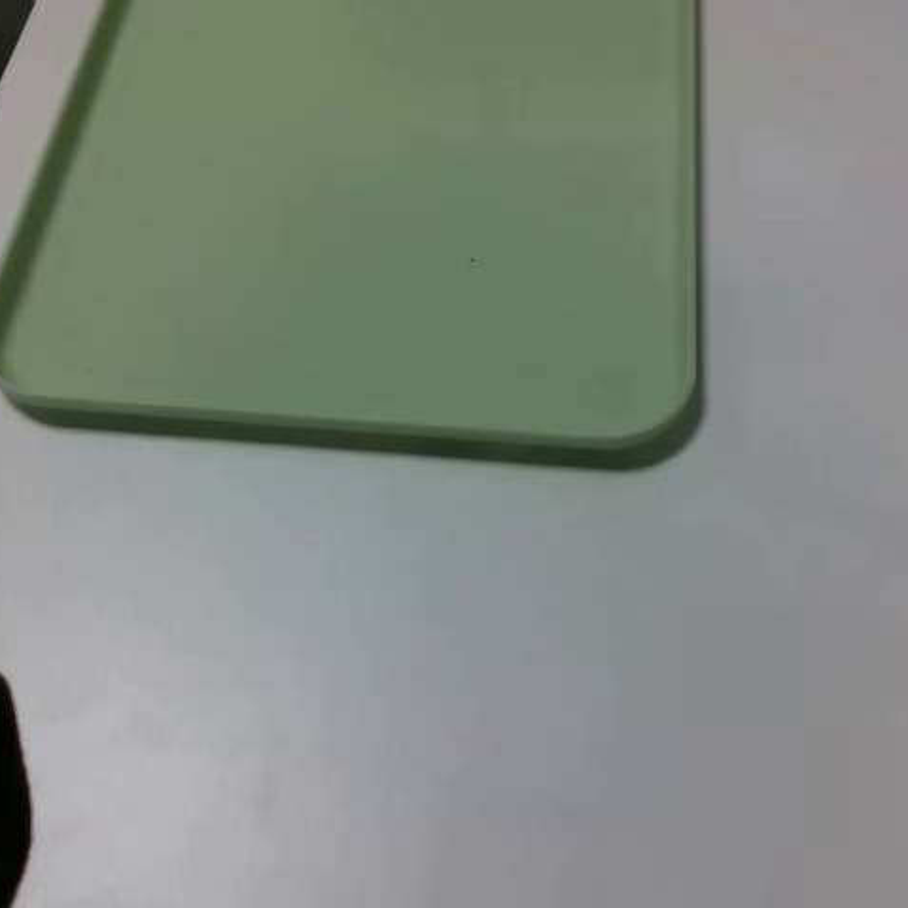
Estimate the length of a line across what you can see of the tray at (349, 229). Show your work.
True size ~ 26.4 cm
Opposite edges: (16, 233), (697, 233)
Apparent size = 697 - 16 = 681 px
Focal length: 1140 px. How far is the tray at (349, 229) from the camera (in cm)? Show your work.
Distance from the camera = focal length * true size / apparent size = 1140 * 26.4 / 681 = 44.2 cm
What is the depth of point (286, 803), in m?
0.34
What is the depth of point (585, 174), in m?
0.47
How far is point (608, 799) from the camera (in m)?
0.34
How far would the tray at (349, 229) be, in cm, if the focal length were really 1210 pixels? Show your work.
Distance from the camera = focal length * true size / apparent size = 1210 * 26.4 / 681 = 46.9 cm
